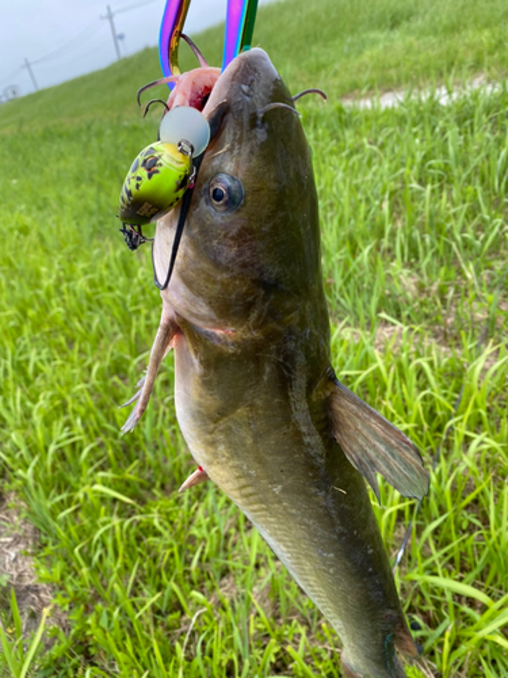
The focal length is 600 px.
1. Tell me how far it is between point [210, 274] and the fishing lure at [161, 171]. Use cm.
5.3 centimetres
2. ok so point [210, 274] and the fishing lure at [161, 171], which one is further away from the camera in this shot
Point [210, 274]
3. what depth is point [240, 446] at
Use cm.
27.2 centimetres
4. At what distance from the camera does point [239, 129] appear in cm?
22.3 centimetres
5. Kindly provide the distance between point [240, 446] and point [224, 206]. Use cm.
10.8 centimetres
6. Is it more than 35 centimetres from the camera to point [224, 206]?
Nope
